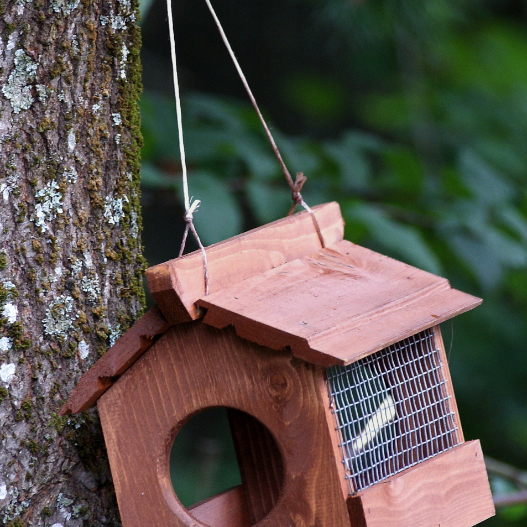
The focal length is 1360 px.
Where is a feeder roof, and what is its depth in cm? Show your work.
Pixel: (286, 298)
Endpoints: (81, 379), (473, 295)
Size in the image = √((473 - 81)² + (379 - 295)²) = 401 px
Real size ≈ 24.2 cm
Distance from the camera = focal length · real size / size in the image = 1360 · 24.2 / 401 = 82.1 cm
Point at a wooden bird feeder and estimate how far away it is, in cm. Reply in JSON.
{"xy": [287, 414], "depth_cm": 81.4}
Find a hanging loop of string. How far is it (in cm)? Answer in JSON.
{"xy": [176, 92], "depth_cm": 81.8}
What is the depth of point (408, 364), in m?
0.893
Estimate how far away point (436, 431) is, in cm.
90.7
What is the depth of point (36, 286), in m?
0.818
